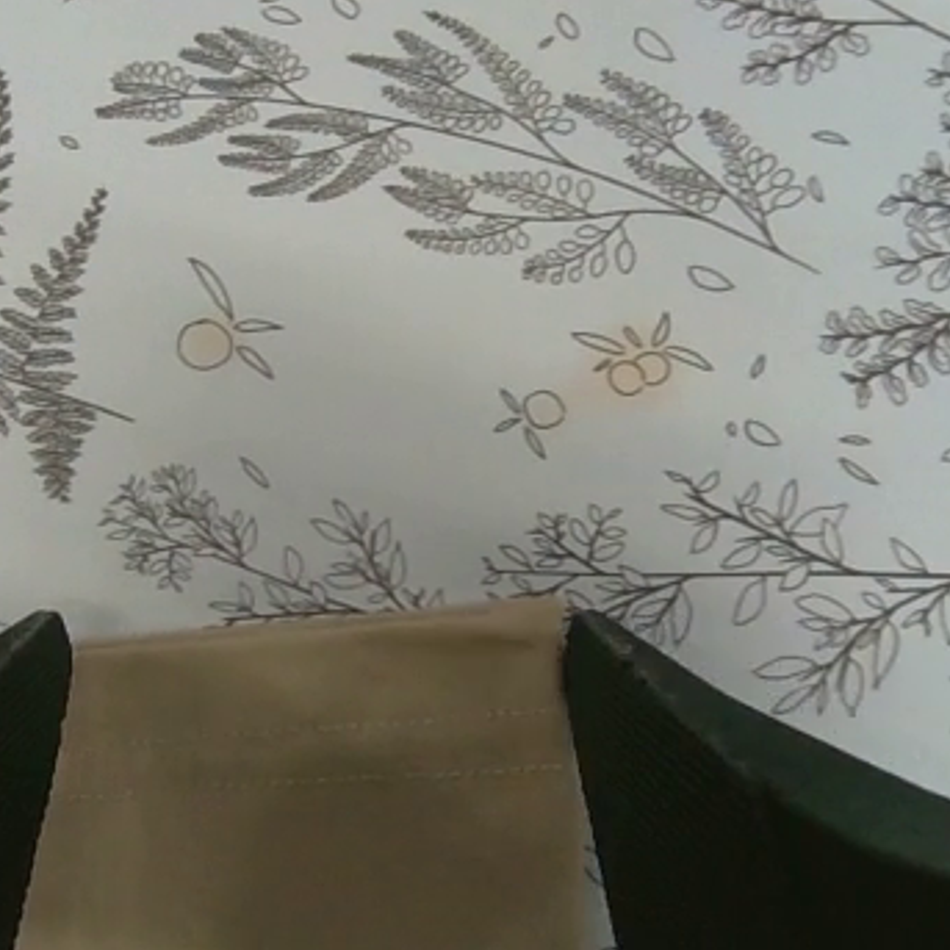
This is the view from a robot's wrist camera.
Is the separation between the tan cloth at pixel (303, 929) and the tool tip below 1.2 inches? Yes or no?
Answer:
No
